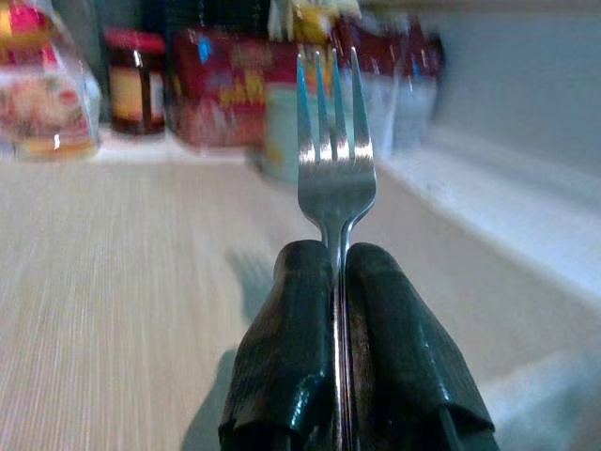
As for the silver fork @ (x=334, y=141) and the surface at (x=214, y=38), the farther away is the surface at (x=214, y=38).
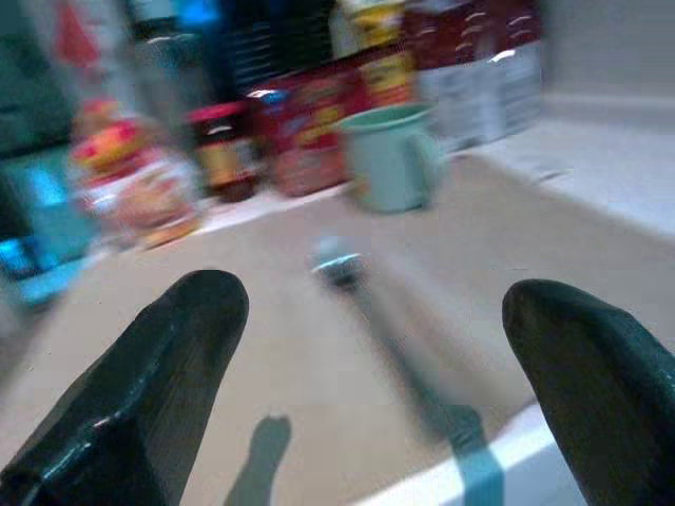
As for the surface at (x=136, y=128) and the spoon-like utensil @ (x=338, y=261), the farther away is the surface at (x=136, y=128).
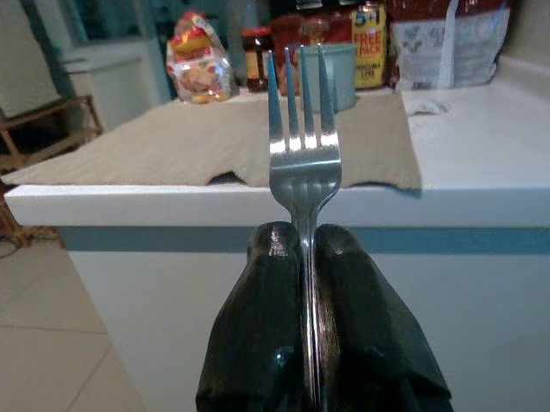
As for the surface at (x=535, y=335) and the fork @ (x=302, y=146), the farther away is the surface at (x=535, y=335).
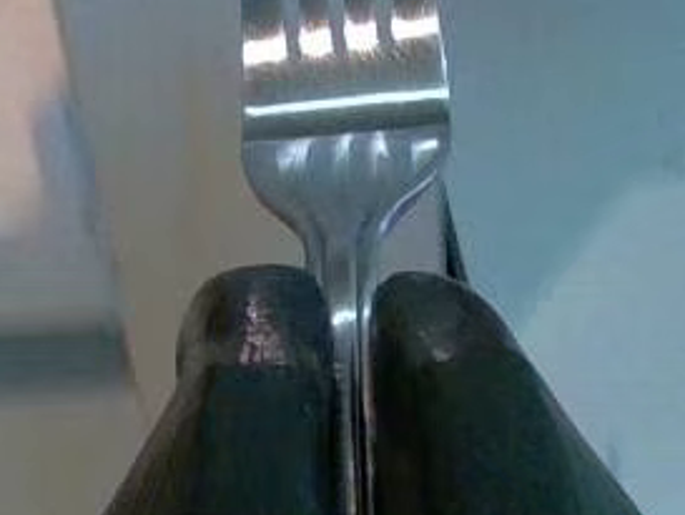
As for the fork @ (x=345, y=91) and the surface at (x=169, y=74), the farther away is the surface at (x=169, y=74).
